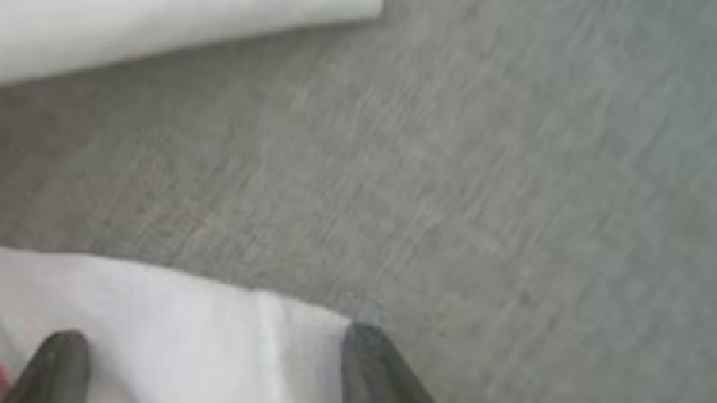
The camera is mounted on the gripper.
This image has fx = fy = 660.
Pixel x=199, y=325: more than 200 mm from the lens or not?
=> no
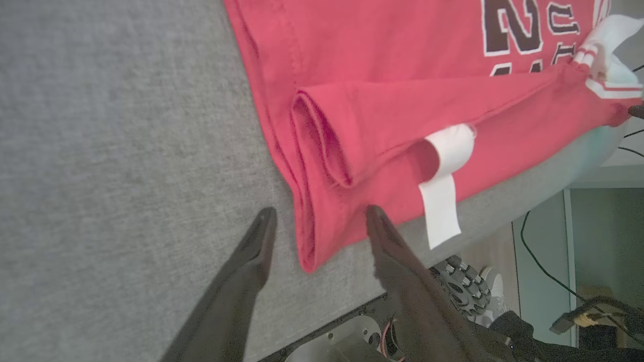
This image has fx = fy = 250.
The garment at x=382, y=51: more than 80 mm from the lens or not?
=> yes
